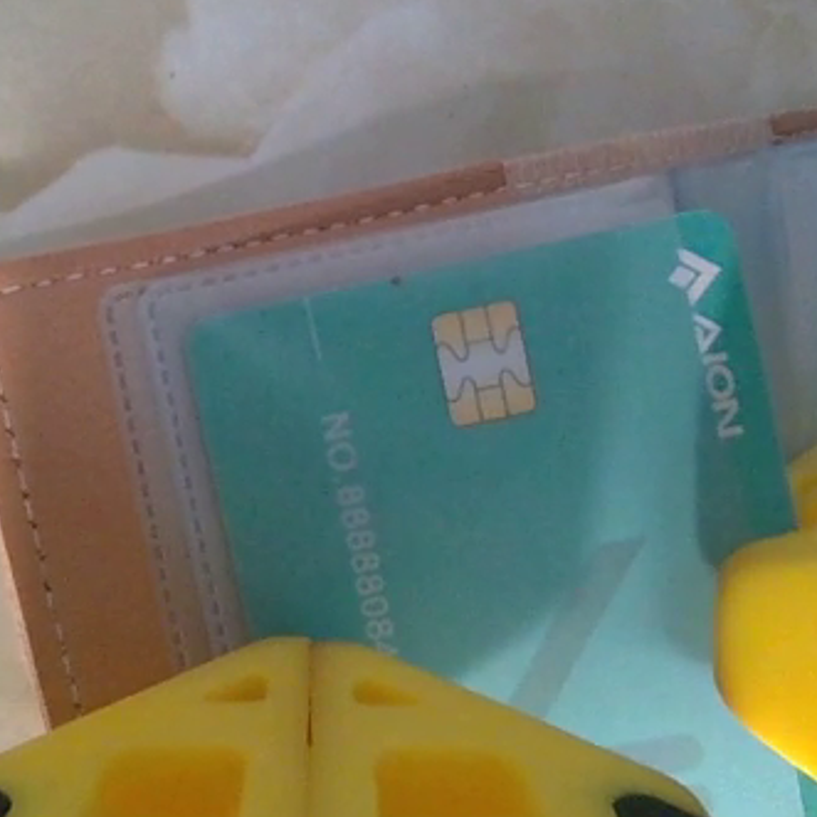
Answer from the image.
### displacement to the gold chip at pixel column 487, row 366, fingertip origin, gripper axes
0.016 m right, 0.031 m up and 0.009 m forward, relative to the hand.

